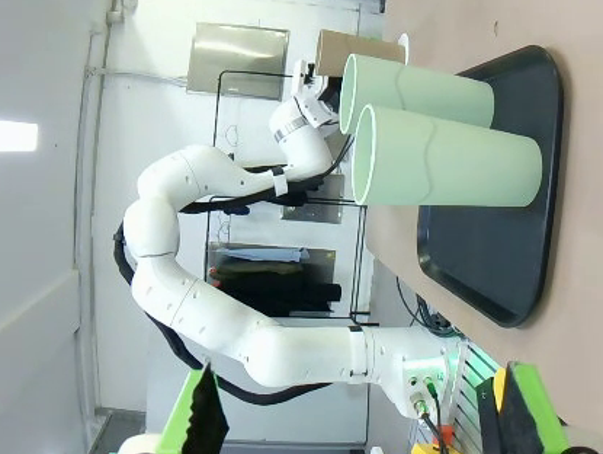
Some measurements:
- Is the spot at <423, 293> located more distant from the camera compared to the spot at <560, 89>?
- yes
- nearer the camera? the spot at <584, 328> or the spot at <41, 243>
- The spot at <584, 328> is in front.
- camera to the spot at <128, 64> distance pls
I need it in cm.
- Depth: 423.0cm.
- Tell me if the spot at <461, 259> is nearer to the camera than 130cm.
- yes
